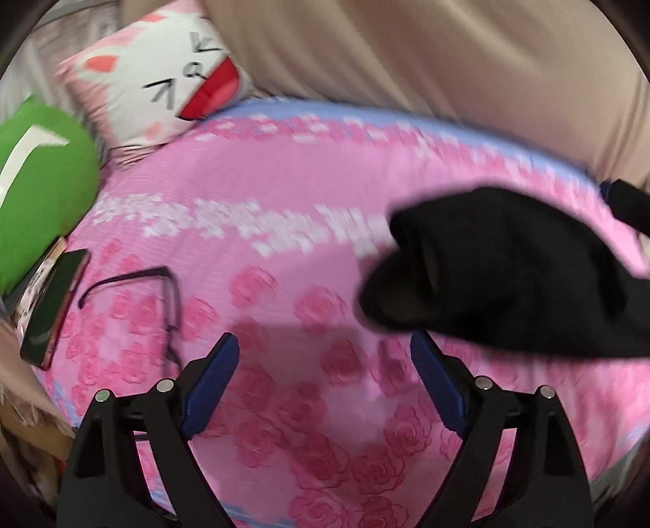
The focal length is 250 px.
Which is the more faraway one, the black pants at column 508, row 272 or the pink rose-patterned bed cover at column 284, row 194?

For the black pants at column 508, row 272 versus the pink rose-patterned bed cover at column 284, row 194, the deeper object is the pink rose-patterned bed cover.

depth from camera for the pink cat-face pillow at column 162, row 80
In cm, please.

The z-distance from the camera to the pink cat-face pillow at column 162, row 80 is 29.0 centimetres.

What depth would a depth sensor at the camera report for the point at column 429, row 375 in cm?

The distance between the lens and the point at column 429, row 375 is 9.0 centimetres.

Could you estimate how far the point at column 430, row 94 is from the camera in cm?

The camera sees the point at column 430, row 94 at a depth of 39.2 centimetres.

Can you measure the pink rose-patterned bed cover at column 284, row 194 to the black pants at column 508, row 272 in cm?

As the crow flies, the pink rose-patterned bed cover at column 284, row 194 to the black pants at column 508, row 272 is 22.7 centimetres.

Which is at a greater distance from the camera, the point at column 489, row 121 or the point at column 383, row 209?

Between the point at column 489, row 121 and the point at column 383, row 209, the one lying at greater depth is the point at column 489, row 121.

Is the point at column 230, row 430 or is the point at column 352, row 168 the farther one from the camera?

Of the pair the point at column 230, row 430 and the point at column 352, row 168, the one farther out is the point at column 352, row 168.

